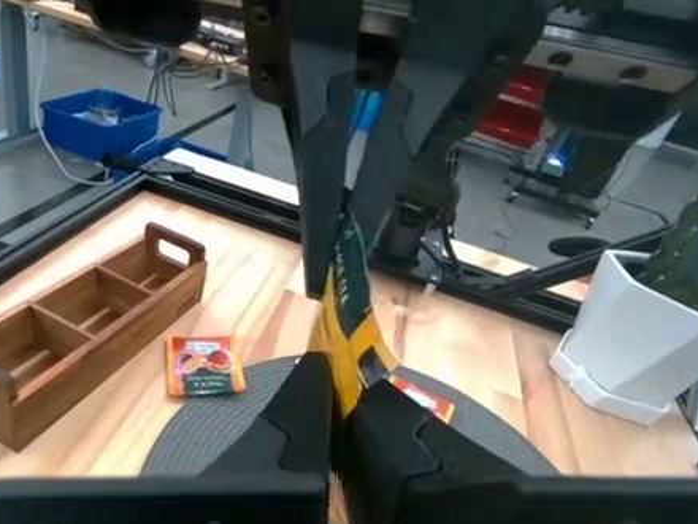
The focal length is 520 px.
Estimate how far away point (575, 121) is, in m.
0.164
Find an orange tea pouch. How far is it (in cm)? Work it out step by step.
Location: (205, 367)
Endpoints: (168, 366), (240, 366)
Size in the image = 240 - 168 = 72 px
Actual size ~ 6.3 cm
Distance = focal length * actual size / size in the image = 520 * 6.3 / 72 = 45.5 cm
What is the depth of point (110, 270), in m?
0.474
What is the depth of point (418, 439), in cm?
6.7
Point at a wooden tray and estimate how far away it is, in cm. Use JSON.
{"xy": [56, 343], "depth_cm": 41.5}
